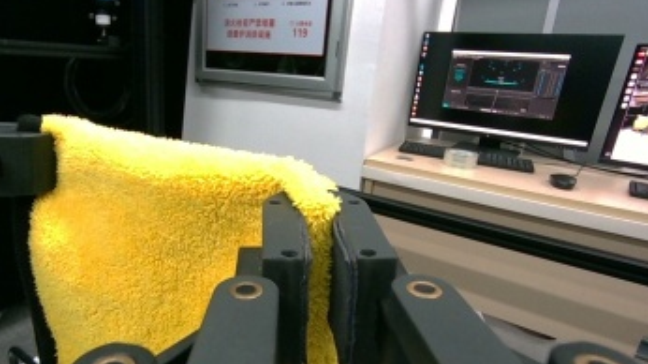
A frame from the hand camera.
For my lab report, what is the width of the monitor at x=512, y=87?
Roughly 13.9 inches.
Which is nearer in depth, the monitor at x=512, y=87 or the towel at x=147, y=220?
The towel is nearer the lens.
